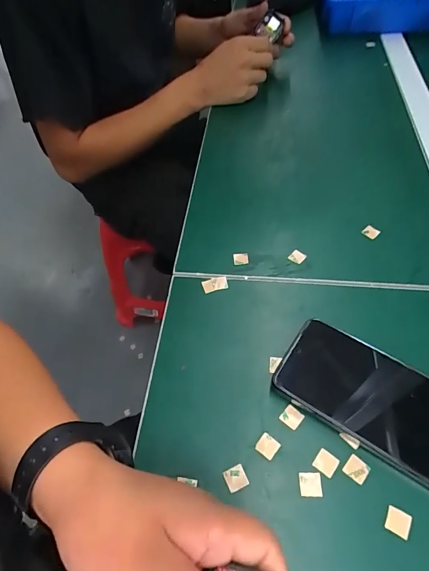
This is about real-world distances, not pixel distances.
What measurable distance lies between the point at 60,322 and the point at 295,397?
1056mm

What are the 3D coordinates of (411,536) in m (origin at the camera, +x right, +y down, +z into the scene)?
(0.133, 0.169, 0.246)

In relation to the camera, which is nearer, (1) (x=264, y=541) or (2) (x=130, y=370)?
(1) (x=264, y=541)

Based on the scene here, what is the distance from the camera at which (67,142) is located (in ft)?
1.897

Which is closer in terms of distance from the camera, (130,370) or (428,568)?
(428,568)

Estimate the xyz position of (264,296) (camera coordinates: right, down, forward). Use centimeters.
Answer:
(5.0, 1.1, 36.0)

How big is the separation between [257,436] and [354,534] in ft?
0.292

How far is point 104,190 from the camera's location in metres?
0.635

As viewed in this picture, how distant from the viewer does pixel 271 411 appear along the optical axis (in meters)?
0.300

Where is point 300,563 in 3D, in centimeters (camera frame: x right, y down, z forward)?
(5.7, 18.5, 24.2)

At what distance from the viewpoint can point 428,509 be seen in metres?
0.252

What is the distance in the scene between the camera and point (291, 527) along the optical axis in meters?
0.254

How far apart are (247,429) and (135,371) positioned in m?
0.863

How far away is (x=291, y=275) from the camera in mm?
380

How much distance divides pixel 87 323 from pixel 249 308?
3.072 ft

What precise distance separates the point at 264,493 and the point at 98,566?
12.9 cm

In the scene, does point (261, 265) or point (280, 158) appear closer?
point (261, 265)

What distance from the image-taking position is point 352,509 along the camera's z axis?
25.7 centimetres

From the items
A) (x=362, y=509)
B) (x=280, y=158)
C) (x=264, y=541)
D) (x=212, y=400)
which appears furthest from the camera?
(x=280, y=158)

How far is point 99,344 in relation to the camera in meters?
1.140

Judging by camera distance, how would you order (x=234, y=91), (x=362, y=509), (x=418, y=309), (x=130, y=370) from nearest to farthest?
(x=362, y=509) → (x=418, y=309) → (x=234, y=91) → (x=130, y=370)

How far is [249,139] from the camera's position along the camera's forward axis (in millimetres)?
475

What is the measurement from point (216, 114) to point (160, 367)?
42.5 centimetres
